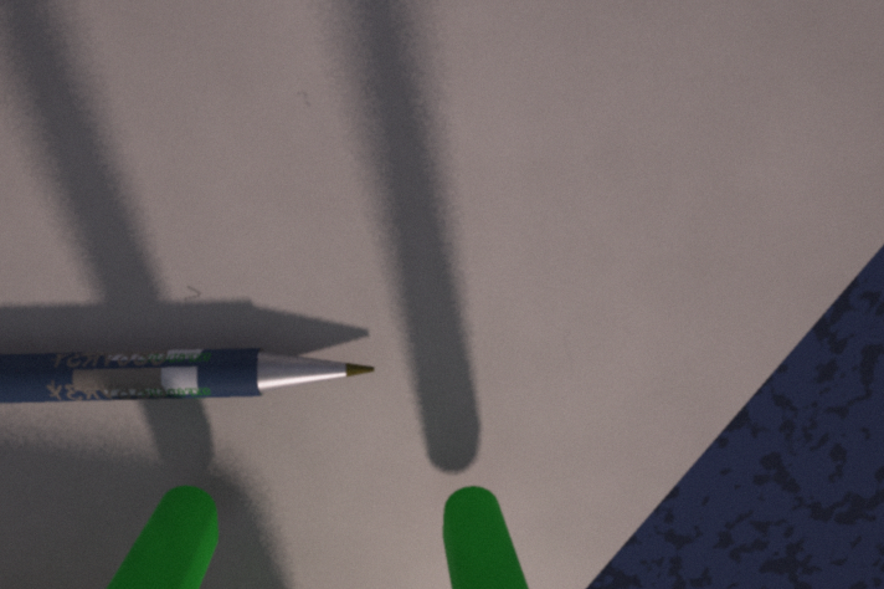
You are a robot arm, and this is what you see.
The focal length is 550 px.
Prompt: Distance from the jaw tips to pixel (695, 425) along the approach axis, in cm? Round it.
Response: Around 1 cm to go.

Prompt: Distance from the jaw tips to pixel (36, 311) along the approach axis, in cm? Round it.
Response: Around 1 cm to go.

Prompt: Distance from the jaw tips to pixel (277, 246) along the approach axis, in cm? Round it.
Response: Around 1 cm to go.

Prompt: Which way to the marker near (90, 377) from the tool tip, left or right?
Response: Left, no doubt.

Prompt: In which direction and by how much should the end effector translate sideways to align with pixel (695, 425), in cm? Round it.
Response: About 10 cm to the right, I think.

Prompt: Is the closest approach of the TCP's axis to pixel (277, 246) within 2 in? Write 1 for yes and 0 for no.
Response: 0

